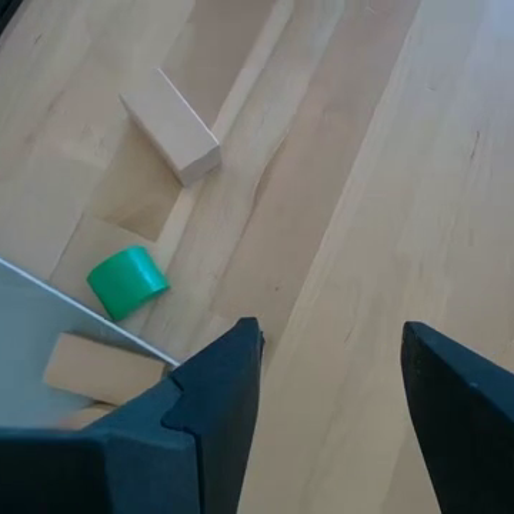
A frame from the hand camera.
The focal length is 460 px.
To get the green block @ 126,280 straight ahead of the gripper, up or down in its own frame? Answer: down
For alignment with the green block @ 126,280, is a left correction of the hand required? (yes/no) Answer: yes
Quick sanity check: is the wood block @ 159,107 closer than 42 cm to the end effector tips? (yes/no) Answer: yes
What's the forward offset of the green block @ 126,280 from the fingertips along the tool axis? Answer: 14.8 cm
